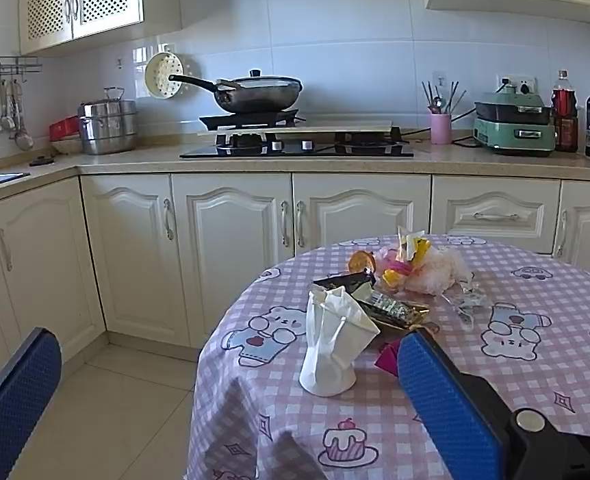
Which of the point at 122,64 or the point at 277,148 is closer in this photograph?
the point at 277,148

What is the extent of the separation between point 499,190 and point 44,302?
148.8 centimetres

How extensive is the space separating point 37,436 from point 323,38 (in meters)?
1.824

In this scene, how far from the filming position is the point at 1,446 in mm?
72

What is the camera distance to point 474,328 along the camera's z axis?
0.473 m

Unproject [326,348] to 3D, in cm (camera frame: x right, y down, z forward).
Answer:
(2.9, 9.4, 36.0)

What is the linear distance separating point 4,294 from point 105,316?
0.551 m

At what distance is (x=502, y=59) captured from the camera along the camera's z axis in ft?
4.739

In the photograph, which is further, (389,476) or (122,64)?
(122,64)

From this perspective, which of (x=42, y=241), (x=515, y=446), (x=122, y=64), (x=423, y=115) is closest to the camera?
(x=515, y=446)

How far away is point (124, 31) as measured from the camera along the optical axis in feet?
5.085

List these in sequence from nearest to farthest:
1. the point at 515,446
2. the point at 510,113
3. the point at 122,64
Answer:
the point at 515,446
the point at 510,113
the point at 122,64

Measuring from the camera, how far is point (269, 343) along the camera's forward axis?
465 mm

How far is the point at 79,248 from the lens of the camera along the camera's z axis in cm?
143.7

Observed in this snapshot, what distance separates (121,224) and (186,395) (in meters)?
0.656

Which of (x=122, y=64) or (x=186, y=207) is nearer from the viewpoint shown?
(x=186, y=207)

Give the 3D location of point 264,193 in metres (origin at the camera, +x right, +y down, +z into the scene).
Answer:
(-0.090, -0.139, 1.259)

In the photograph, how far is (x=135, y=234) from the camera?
142.8 centimetres

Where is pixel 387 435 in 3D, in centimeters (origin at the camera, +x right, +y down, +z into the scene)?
(8.1, 16.2, 32.1)

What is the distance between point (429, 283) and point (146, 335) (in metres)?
1.326

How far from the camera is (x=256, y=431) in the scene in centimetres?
39.9

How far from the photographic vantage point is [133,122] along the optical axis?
1744 millimetres

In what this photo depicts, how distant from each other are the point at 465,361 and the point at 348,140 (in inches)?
44.49
